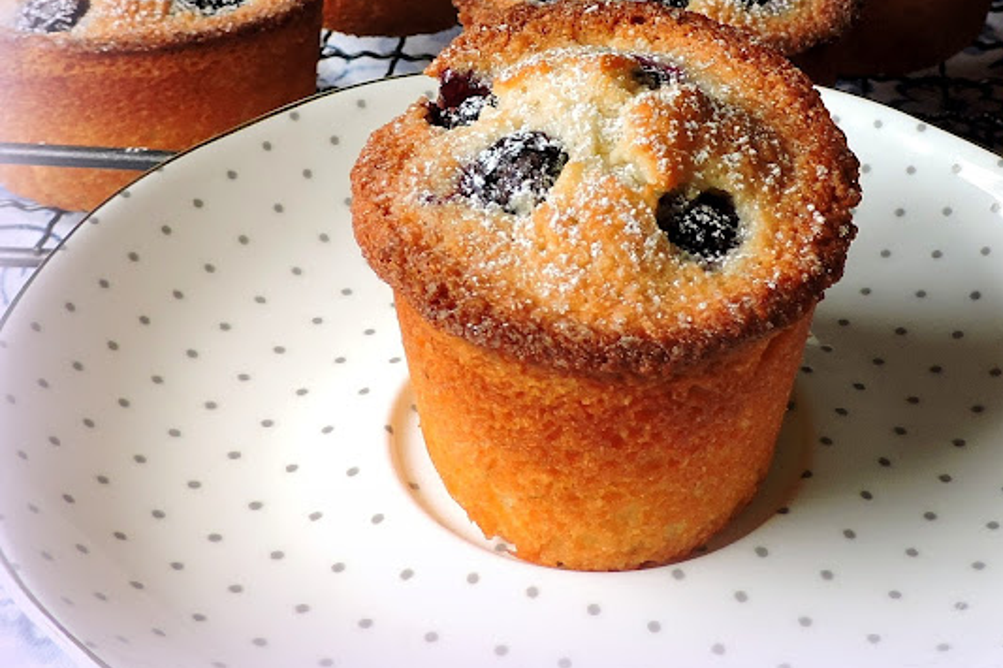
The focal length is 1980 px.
the golden brown cake at pixel (606, 273) observed depth:
26.6 cm.
the golden brown cake at pixel (606, 273) / the dark blueberry on top at pixel (514, 172) distance:
2.3 cm.
the dark blueberry on top at pixel (514, 172) depth (from camera):
27.9 cm.
